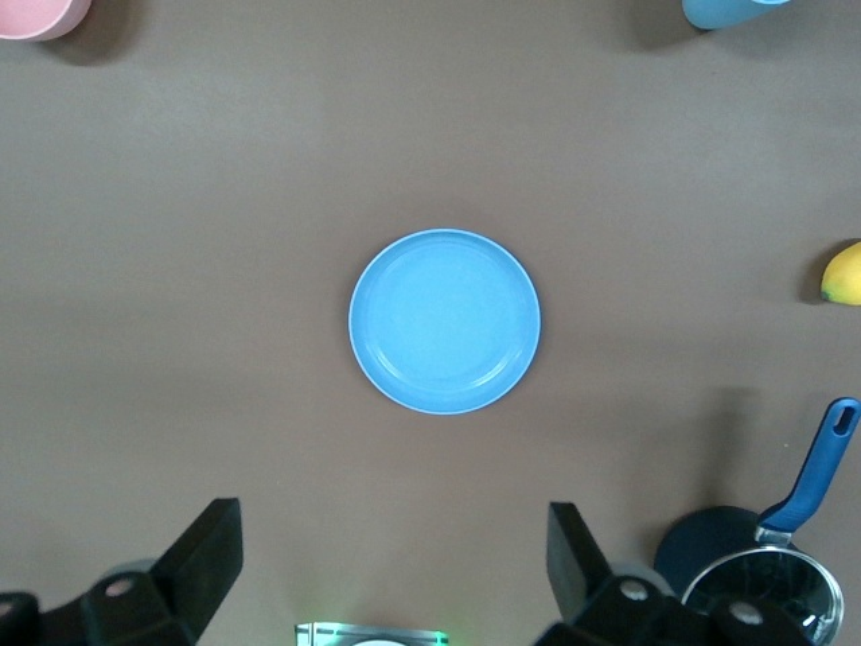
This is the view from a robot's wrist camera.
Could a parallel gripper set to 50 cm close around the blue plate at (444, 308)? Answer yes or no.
Yes
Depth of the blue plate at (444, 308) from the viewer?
Its depth is about 56.0 cm.
